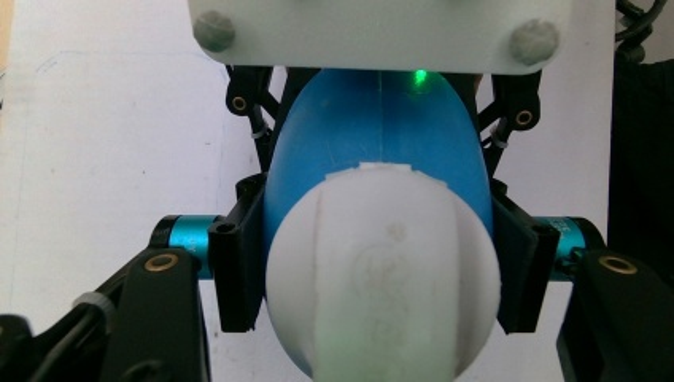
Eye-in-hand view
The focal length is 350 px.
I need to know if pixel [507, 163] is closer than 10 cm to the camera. no
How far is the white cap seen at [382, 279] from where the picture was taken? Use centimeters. 5.4 cm
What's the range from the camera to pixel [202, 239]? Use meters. 0.083 m
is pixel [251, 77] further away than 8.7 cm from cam yes
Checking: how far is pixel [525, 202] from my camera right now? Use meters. 0.262 m
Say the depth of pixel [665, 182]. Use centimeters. 35.3 cm
